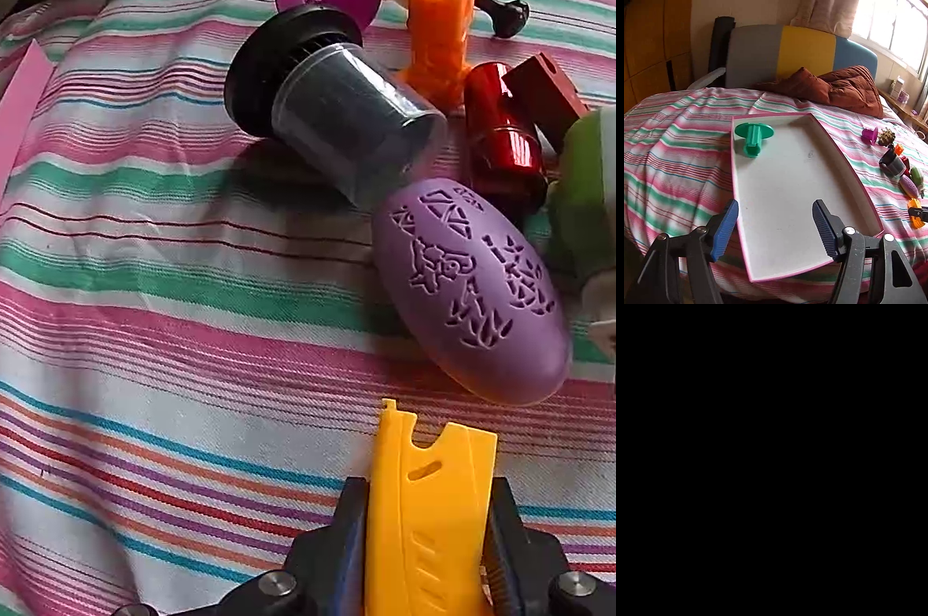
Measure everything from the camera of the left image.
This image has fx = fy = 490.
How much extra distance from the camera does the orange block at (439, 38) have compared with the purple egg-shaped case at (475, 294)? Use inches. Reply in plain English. Taking the purple egg-shaped case at (475, 294) as the reference, the orange block at (439, 38) is farther away by 1.5 inches.
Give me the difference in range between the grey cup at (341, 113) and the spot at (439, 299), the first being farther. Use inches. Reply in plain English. Depth-wise, the grey cup at (341, 113) exceeds the spot at (439, 299) by 0.9 inches.
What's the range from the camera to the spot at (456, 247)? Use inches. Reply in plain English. The distance from the camera to the spot at (456, 247) is 4.8 inches.
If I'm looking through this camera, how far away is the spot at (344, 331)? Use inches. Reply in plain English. From where the picture was taken, the spot at (344, 331) is about 5.7 inches away.
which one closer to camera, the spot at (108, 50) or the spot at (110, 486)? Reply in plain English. In the comparison between the spot at (108, 50) and the spot at (110, 486), the closer to the camera is the spot at (110, 486).
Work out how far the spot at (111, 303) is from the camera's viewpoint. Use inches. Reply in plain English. In camera coordinates, the spot at (111, 303) has a depth of 6.6 inches.
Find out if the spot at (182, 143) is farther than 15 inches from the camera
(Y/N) N
